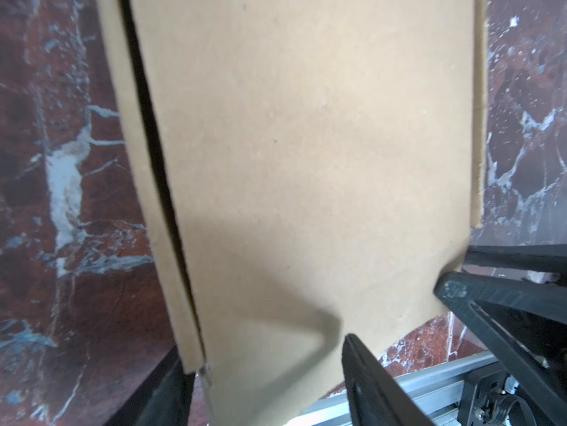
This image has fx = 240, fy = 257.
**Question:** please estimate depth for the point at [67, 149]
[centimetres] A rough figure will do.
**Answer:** It's roughly 9 centimetres from the lens.

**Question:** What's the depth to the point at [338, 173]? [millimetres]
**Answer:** Its depth is about 84 millimetres.

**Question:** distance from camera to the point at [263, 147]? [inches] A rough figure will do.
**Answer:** The point at [263, 147] sits about 3 inches away.

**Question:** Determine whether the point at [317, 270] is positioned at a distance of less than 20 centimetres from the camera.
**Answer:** yep

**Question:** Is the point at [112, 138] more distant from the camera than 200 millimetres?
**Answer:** nope

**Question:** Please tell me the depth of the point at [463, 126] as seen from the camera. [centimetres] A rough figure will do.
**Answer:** Depth: 12 centimetres.

